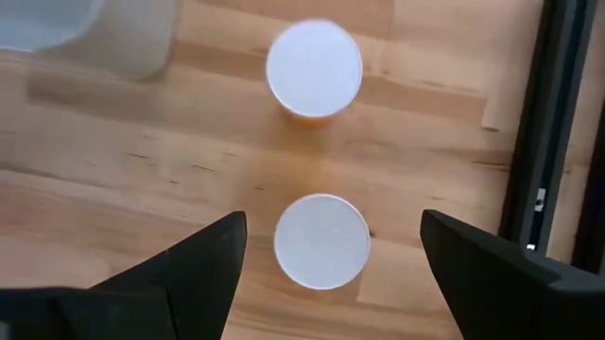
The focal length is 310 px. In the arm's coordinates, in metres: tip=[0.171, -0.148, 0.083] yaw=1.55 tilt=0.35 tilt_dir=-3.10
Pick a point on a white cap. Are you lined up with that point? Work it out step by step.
White cap: at (322, 235)
Going straight down, the gripper lands at: (333, 211)
Offset right in the image ≈ -0.005 m
Offset up in the image ≈ -0.011 m
Image right, in the arm's axes = (cos(yaw), sin(yaw)) = (cos(1.55), sin(1.55)) = (0.021, 1.000)
Image up, in the arm's axes = (-sin(yaw), cos(yaw)) = (-1.000, 0.021)
Move = offset right × image right + offset up × image up = -0.005 × (0.021, 1.000) + (-0.011) × (-1.000, 0.021) = (0.011, -0.005) m
Goal = tip + move = (0.171, -0.148) + (0.011, -0.005) = (0.182, -0.153) m
Length of the move = √(0.011² + (-0.005)²) = 0.012 m
Lined up (within 0.02 m)? 0.012 < 0.02, so yes
